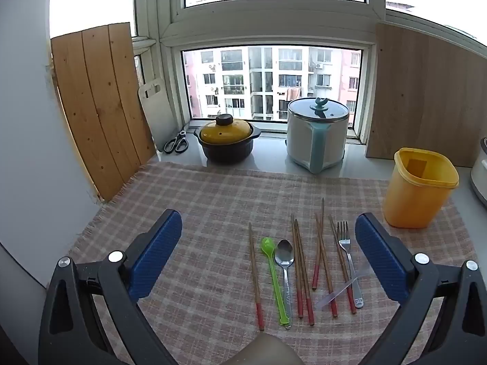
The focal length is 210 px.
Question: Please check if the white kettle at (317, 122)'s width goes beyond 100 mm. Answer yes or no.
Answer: Yes

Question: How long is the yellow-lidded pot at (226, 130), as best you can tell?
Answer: About 143 mm

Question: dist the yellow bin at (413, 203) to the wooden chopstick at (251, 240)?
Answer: About 317 mm

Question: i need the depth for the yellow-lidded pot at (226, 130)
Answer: About 560 mm

